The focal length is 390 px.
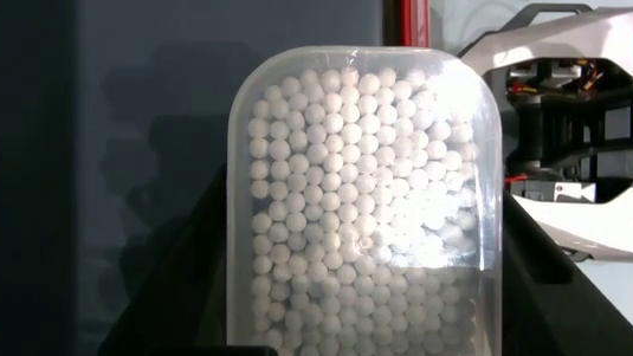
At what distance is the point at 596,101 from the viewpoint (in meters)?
0.76

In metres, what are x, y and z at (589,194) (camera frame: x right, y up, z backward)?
(0.591, -0.036, -0.828)

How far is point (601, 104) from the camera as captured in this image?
751 millimetres

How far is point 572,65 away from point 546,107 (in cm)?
11.1

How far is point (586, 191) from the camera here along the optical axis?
828 millimetres

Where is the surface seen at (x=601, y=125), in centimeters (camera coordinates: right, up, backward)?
(56.7, 10.3, -76.2)

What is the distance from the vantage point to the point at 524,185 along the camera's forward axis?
83.7 cm

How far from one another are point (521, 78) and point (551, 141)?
15.4cm

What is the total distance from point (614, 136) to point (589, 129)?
69mm

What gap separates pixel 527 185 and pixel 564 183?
2.94 inches

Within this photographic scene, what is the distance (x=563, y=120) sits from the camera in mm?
819

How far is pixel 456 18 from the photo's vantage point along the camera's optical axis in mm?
1007

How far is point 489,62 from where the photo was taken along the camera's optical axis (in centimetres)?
83.7

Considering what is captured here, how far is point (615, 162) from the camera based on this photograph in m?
0.85
